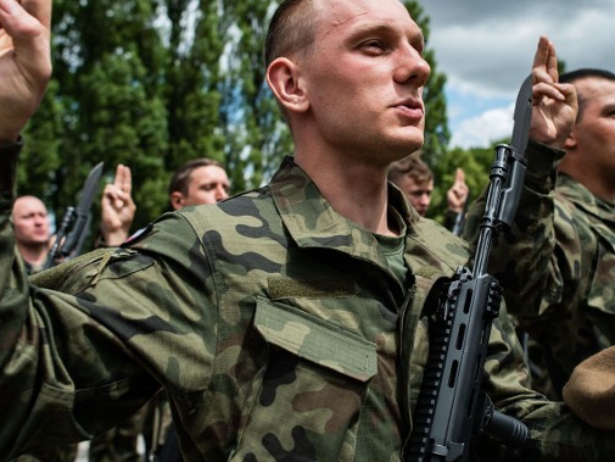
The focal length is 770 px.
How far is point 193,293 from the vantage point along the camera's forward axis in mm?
1611

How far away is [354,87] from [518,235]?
1.09 m

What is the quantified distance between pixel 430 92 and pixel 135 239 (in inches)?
1145

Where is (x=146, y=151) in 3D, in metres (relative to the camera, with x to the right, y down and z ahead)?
(-4.37, -2.17, 21.35)

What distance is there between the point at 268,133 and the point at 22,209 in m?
19.4

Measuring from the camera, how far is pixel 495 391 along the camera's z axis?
6.71ft

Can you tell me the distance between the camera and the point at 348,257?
5.73 ft

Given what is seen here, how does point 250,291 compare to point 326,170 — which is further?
point 326,170

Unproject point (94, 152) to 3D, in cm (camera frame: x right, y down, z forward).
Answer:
(-555, -205, 2054)

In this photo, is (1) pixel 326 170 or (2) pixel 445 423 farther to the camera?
(1) pixel 326 170

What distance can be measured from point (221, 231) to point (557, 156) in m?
1.36

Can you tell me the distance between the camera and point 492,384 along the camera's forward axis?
204 centimetres

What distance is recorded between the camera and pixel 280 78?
2111 mm

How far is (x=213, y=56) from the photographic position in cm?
2271

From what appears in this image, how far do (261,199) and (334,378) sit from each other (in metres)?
0.51

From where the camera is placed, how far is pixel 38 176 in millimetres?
19844

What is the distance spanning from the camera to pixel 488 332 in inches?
71.7

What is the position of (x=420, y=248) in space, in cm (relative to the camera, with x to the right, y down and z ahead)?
(30, 4, 201)

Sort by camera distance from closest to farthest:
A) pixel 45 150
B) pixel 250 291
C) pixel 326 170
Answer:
pixel 250 291 → pixel 326 170 → pixel 45 150

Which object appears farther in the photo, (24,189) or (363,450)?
(24,189)

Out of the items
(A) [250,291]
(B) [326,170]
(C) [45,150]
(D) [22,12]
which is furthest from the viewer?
(C) [45,150]

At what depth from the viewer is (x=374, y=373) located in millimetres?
1650

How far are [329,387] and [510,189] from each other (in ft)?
3.08
